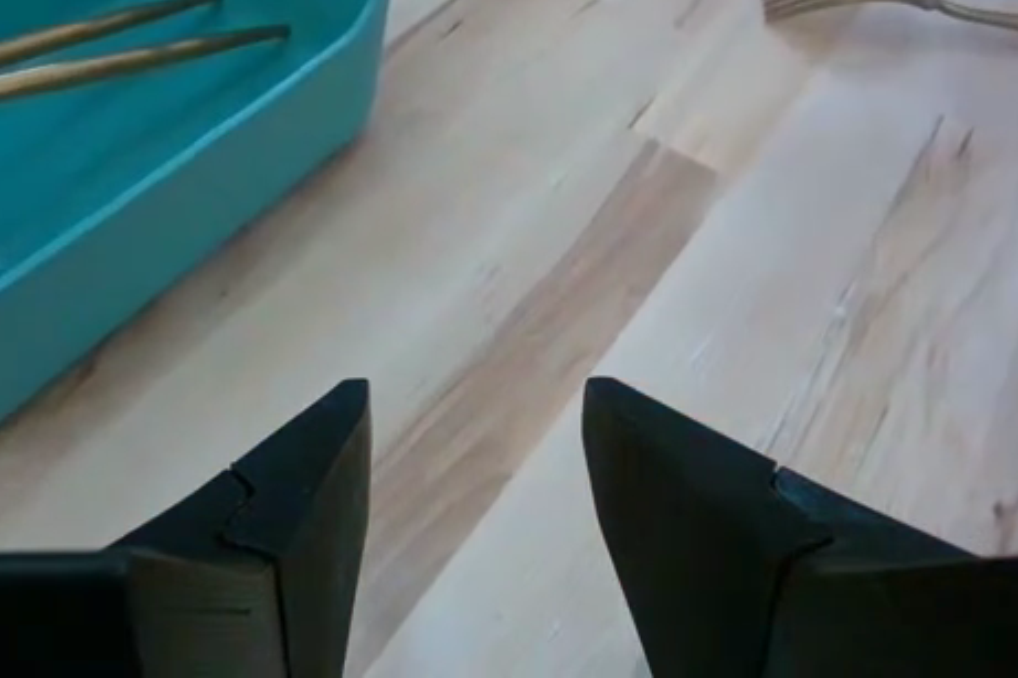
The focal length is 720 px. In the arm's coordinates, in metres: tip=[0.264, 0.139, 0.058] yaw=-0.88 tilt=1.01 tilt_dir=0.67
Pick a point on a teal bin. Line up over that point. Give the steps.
Teal bin: at (32, 171)
Where the gripper would land: (451, 548)
Gap right in the image ~ -0.130 m
Gap up in the image ~ 0.115 m
Image right, in the arm's axes = (cos(yaw), sin(yaw)) = (cos(-0.88), sin(-0.88)) = (0.637, -0.771)
Image up, in the arm's axes = (-sin(yaw), cos(yaw)) = (0.771, 0.637)
Move = gap right * image right + gap up * image up = -0.130 * (0.637, -0.771) + 0.115 * (0.771, 0.637) = (0.006, 0.173) m
New position = tip + move = (0.264, 0.139) + (0.006, 0.173) = (0.270, 0.312) m
Length of the move = sqrt(0.006**2 + 0.173**2) = 0.173 m
Lined up before moving (within 0.02 m)? 0.173 >= 0.02, so no
